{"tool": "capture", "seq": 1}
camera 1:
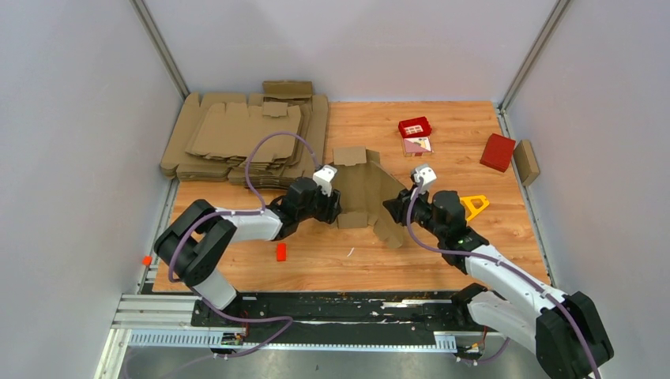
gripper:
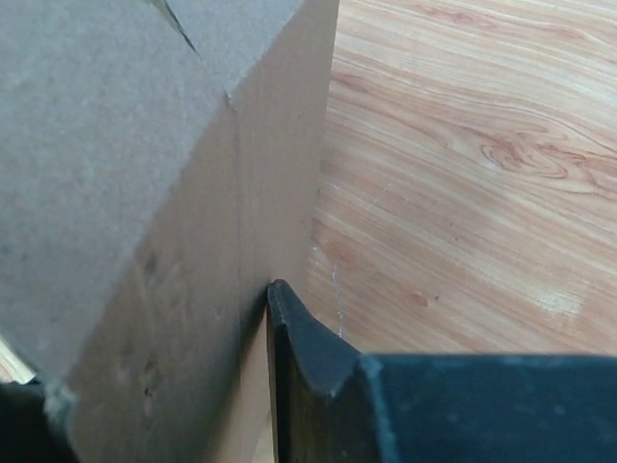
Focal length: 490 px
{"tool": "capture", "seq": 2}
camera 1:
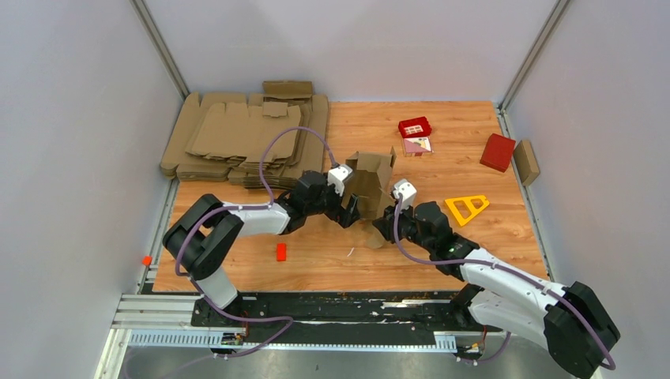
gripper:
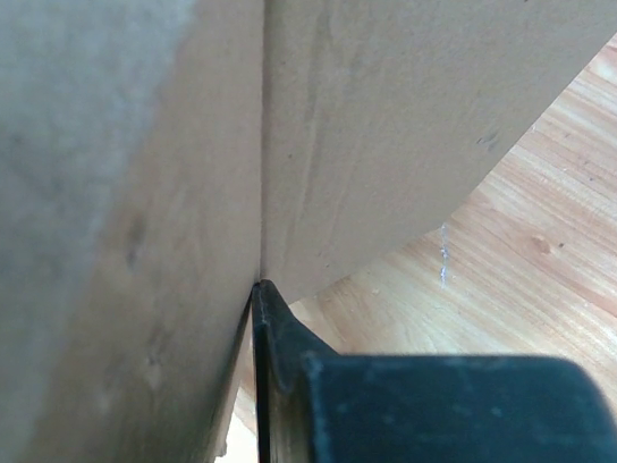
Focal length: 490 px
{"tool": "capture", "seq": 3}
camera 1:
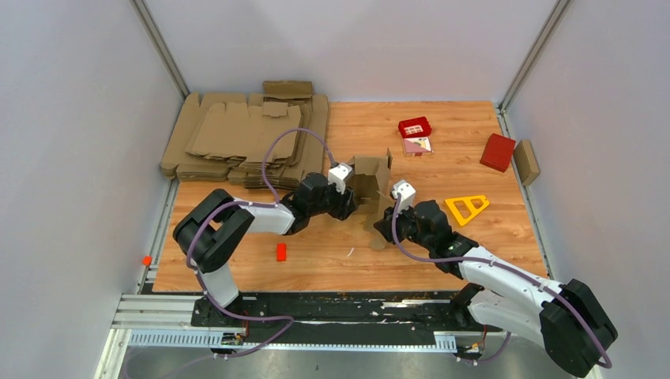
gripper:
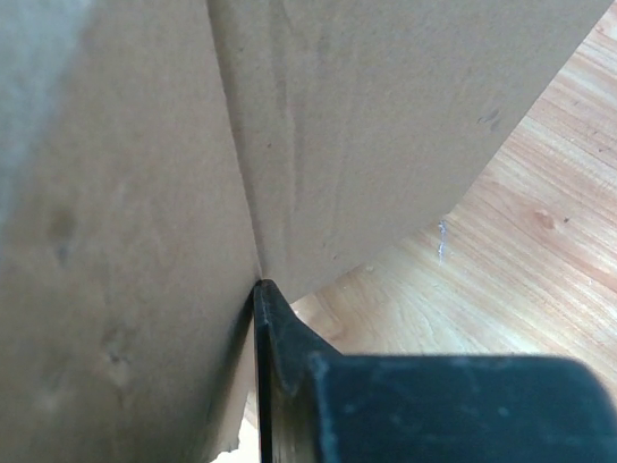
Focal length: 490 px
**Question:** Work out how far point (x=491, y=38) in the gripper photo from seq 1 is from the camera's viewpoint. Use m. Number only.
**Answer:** 0.321

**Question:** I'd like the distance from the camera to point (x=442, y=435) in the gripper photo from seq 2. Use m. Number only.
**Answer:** 0.032

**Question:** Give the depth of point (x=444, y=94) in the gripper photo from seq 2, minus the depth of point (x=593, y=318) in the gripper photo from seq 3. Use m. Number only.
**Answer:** -0.086

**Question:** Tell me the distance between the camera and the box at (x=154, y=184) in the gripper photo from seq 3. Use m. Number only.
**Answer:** 0.061

